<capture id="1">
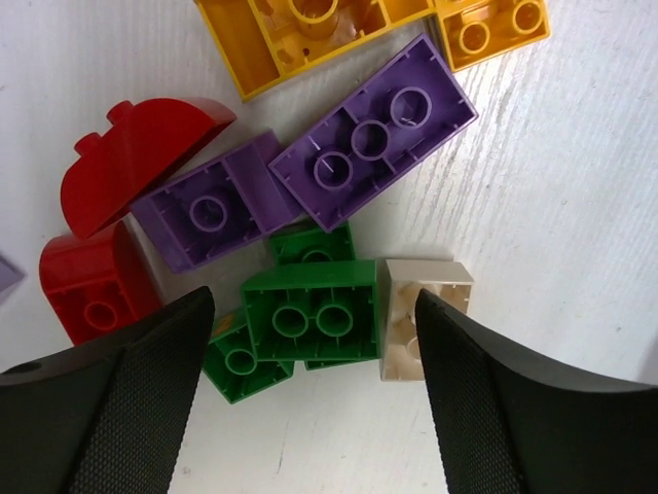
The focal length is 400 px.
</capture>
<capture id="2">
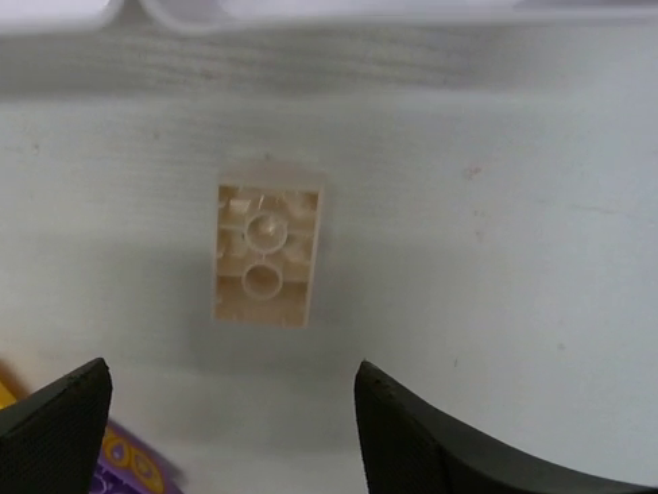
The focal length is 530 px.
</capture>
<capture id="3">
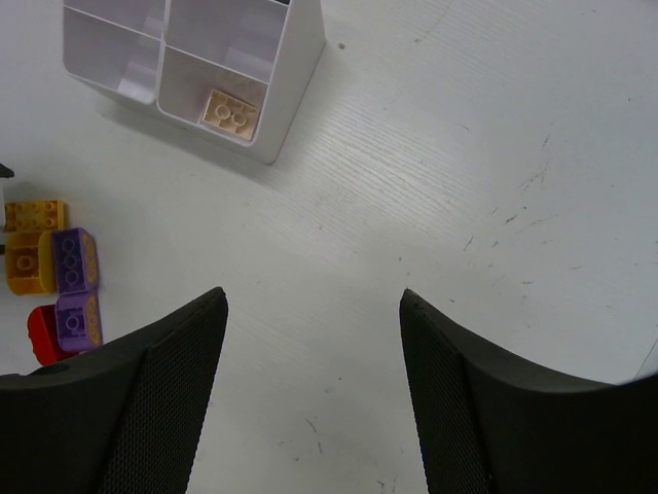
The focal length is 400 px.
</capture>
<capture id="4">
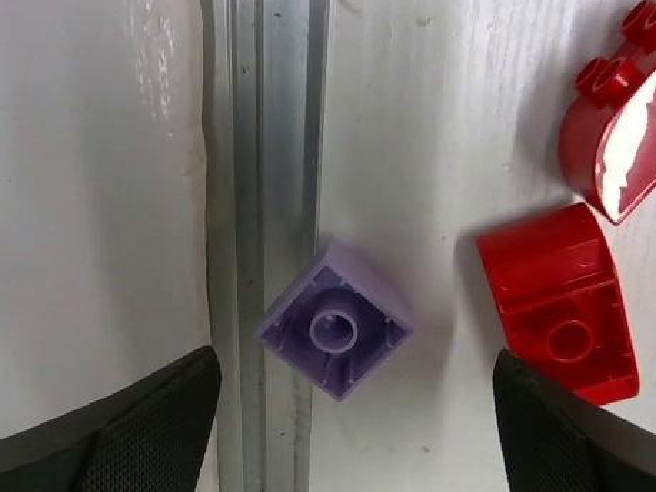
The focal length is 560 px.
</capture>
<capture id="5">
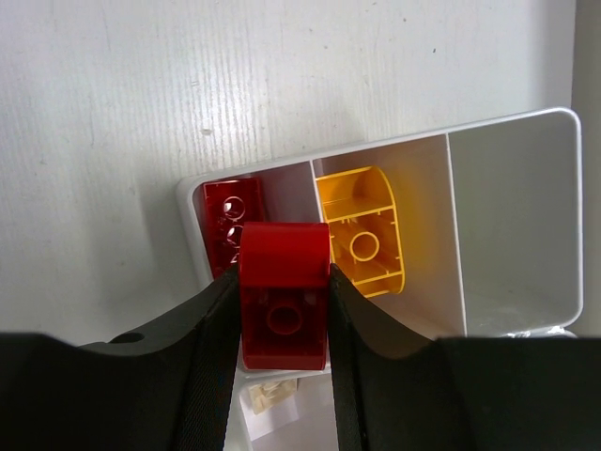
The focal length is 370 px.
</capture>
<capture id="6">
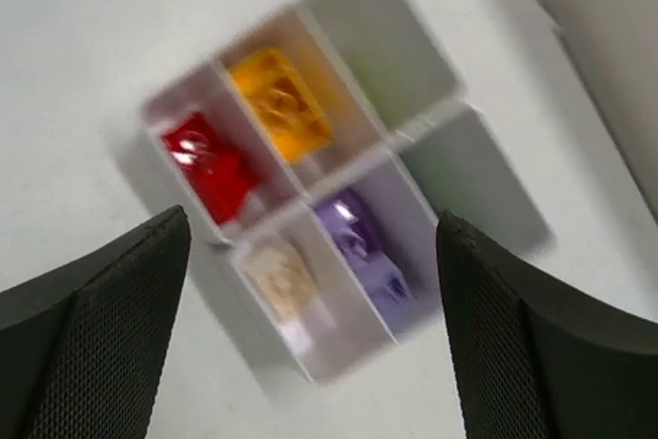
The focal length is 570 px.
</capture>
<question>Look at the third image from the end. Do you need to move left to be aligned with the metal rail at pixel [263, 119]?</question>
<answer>Yes</answer>
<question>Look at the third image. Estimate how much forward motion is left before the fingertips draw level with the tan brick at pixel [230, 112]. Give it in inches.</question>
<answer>10.4</answer>
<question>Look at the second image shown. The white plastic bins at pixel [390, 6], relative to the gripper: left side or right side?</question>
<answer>right</answer>
